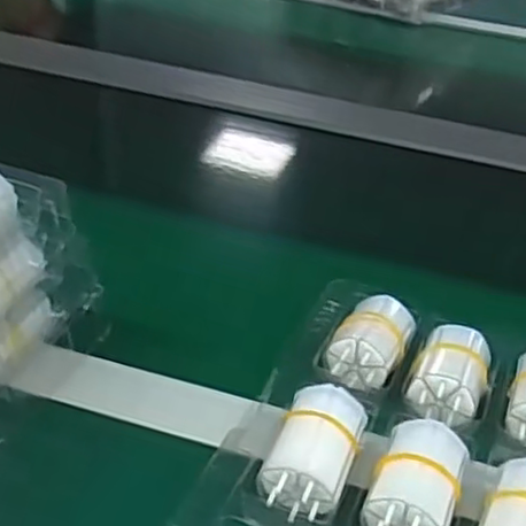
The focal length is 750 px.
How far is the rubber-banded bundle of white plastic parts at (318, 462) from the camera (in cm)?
36.4
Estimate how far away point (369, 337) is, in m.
0.434
